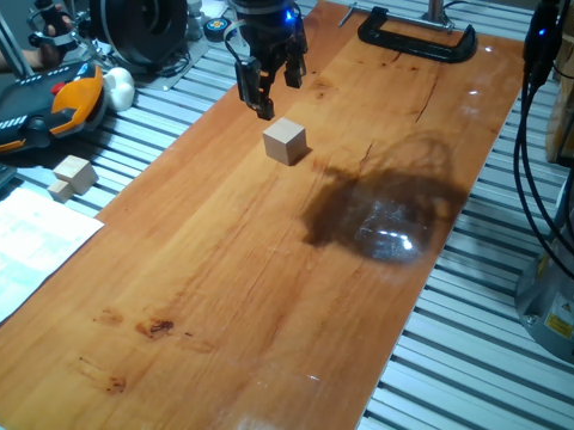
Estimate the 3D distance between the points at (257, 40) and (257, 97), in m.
0.077
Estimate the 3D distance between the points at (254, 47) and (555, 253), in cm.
48.4
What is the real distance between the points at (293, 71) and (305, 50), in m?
0.036
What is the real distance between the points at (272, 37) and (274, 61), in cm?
4.2
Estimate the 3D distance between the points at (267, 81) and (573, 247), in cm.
46.5
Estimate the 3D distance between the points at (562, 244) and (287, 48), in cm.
46.0
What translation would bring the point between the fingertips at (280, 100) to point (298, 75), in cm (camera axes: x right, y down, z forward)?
2.7, -4.0, 0.6
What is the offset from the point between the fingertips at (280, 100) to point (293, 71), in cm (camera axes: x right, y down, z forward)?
2.0, -4.7, 0.4
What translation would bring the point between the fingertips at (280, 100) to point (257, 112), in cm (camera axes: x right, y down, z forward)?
-2.8, 2.6, -4.2
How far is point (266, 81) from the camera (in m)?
0.774
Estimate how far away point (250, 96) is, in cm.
76.9
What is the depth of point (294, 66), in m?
0.845
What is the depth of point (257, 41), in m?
0.733
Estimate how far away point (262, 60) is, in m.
0.753
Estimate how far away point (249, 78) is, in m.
0.741
